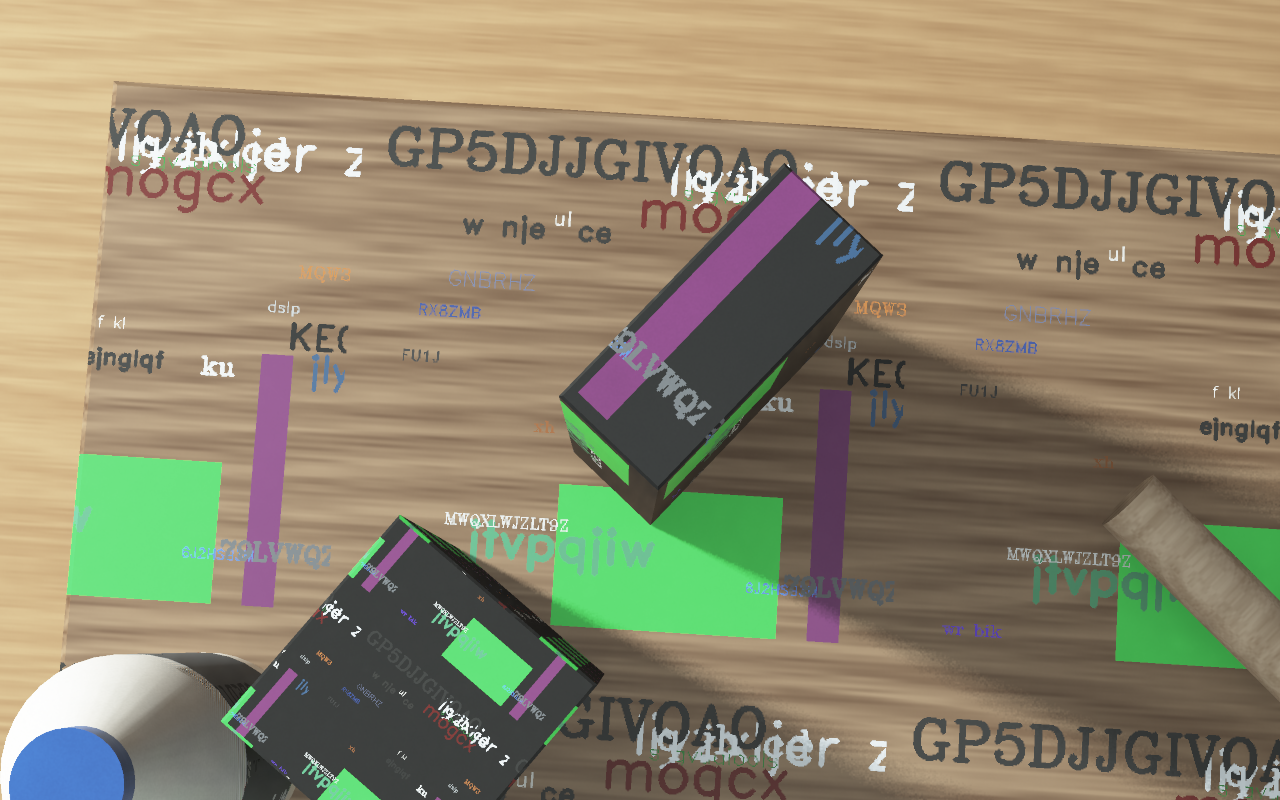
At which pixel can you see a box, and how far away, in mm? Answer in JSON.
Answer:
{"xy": [413, 682], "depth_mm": 561}

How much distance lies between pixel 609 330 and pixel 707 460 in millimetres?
74

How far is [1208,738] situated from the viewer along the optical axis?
0.766 metres

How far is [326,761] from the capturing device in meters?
0.559

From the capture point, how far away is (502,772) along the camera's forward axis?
55.9 centimetres

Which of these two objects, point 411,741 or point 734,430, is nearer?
point 411,741

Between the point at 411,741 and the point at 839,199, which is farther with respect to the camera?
the point at 839,199

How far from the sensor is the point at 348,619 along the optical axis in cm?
56.3

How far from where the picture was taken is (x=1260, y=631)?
74.5cm

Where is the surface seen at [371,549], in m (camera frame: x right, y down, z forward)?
(-0.069, 0.038, 0.565)

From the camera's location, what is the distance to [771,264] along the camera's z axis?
0.603m

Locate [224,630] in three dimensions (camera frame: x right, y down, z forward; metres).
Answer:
(-0.145, 0.081, 0.768)

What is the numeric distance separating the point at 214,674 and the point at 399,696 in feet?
0.432

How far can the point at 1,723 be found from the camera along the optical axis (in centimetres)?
142.5

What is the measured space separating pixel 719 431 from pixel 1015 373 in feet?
0.627

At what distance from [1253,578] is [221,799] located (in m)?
0.356

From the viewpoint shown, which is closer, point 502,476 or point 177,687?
point 177,687

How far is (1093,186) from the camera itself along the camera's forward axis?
78.7cm
